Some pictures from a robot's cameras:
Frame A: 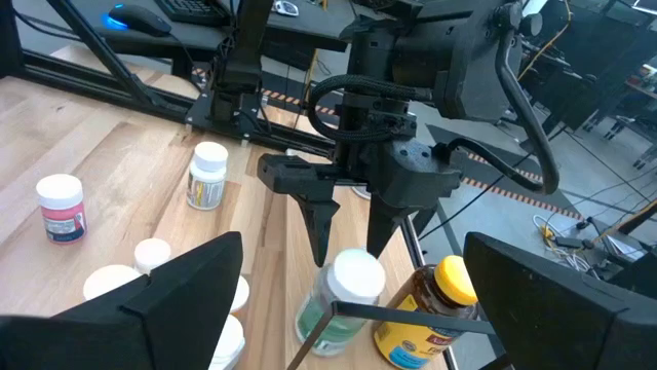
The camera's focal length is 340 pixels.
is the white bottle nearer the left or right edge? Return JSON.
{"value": "left"}

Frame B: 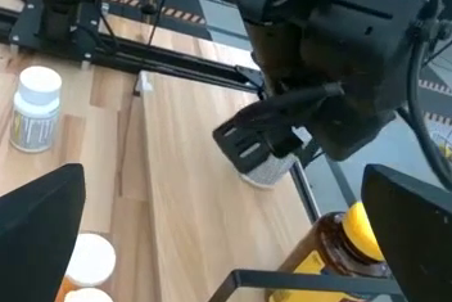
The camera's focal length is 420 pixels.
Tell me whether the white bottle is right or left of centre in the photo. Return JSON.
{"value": "left"}

